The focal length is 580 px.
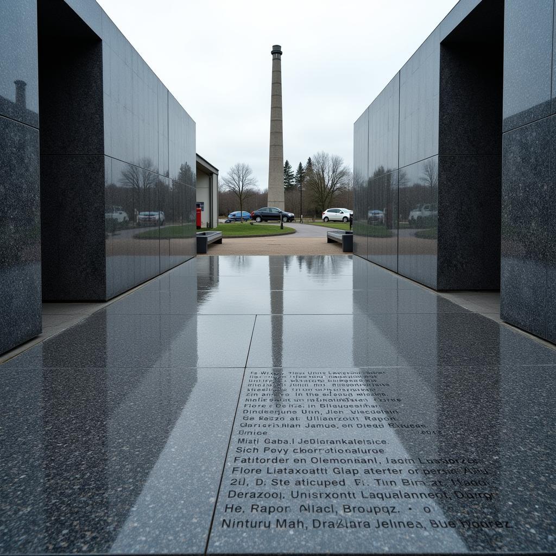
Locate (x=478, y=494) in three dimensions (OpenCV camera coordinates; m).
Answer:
(0.97, 1.05, 2.82)

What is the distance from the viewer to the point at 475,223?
10.2 metres

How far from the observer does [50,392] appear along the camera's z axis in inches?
177

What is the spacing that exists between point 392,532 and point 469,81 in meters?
9.25

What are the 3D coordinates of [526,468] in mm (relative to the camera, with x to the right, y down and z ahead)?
(1340, 1024, 3127)

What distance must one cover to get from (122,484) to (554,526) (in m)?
2.04

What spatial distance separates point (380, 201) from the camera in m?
15.4

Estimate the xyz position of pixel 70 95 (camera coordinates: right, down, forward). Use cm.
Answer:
(-323, -285, 906)

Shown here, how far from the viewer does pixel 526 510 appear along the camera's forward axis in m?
2.68

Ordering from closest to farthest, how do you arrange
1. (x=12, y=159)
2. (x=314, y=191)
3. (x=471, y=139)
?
(x=12, y=159) → (x=471, y=139) → (x=314, y=191)

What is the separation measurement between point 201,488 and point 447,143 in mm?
8709

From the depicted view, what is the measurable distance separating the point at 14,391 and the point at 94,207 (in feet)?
16.8

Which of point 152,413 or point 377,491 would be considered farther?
point 152,413

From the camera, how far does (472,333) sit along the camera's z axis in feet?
21.8

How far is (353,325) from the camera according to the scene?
23.4 feet

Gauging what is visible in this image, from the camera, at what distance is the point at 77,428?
12.3 feet

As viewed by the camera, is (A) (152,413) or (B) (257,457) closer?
(B) (257,457)

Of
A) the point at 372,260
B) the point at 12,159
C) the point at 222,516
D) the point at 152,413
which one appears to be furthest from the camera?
the point at 372,260

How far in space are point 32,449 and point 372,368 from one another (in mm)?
2902

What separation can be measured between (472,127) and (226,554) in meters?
9.34

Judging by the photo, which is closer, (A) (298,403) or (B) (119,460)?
(B) (119,460)

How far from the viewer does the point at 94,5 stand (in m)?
8.65

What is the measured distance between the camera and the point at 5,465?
3.18 meters
